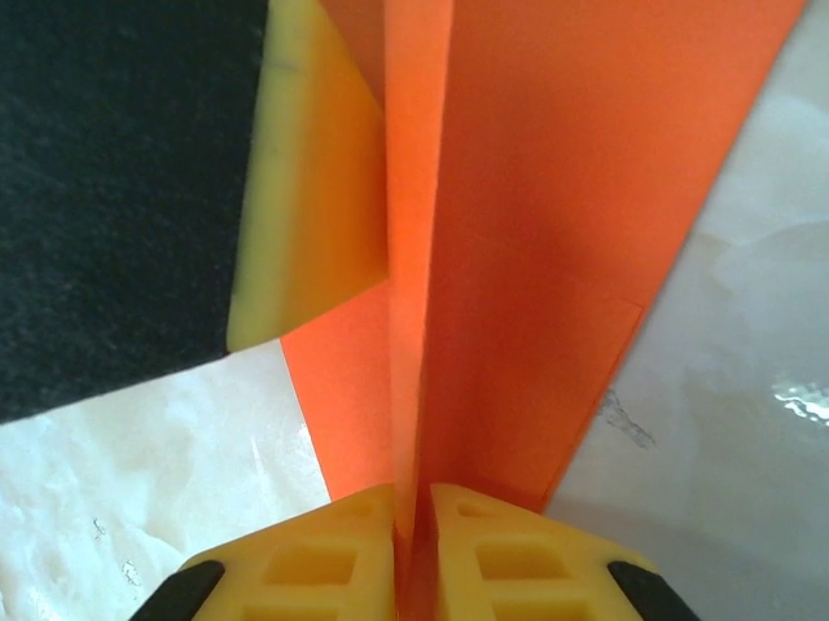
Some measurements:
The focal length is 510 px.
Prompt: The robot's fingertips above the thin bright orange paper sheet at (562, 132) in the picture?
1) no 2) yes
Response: 1

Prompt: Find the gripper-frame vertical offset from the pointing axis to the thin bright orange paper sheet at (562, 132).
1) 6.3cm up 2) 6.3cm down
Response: 1

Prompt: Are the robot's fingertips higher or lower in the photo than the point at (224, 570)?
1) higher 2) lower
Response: 1

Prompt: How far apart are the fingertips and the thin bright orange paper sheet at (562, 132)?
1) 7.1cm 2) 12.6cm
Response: 1

